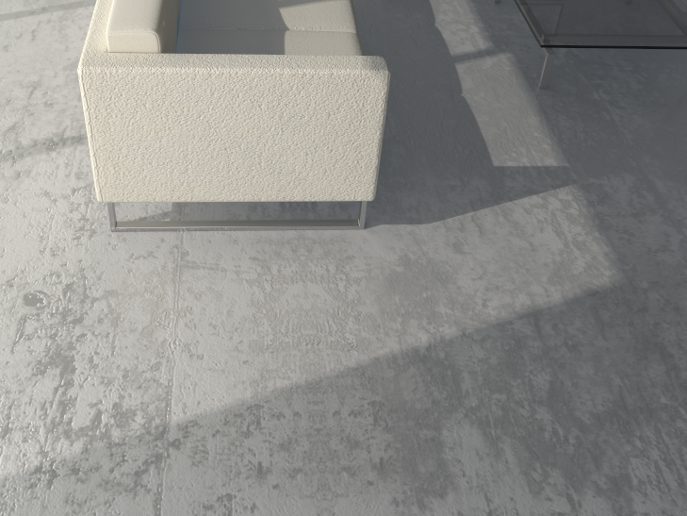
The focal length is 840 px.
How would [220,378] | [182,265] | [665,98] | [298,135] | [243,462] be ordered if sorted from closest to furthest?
1. [243,462]
2. [220,378]
3. [298,135]
4. [182,265]
5. [665,98]

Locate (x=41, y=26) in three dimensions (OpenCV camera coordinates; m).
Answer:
(-1.25, -0.96, 3.39)

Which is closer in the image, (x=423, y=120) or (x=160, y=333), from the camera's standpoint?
(x=160, y=333)

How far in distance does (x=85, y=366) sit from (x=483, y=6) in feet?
8.45

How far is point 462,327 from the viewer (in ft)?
7.62

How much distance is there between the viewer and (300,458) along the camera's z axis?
6.48ft

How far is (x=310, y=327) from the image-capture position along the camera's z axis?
2279 mm

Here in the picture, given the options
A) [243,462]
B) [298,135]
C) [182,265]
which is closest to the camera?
[243,462]

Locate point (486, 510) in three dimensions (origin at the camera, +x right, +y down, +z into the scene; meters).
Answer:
(0.32, 0.57, 1.91)

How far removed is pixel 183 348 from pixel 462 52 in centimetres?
192

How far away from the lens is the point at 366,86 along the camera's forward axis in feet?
7.16

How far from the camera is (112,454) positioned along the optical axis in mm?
1943

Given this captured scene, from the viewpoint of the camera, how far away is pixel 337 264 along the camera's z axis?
2471mm

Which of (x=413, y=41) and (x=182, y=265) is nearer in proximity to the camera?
(x=182, y=265)

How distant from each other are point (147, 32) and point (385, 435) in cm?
118

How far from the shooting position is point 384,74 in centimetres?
216

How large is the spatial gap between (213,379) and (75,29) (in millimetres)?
1947

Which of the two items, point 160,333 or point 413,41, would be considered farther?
point 413,41

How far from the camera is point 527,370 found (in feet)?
7.30

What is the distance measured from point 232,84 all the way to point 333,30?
0.76 meters

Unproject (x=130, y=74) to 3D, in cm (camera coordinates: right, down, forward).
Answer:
(-54, -46, 209)

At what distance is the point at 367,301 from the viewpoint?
7.77 ft

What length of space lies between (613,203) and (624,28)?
0.93 metres
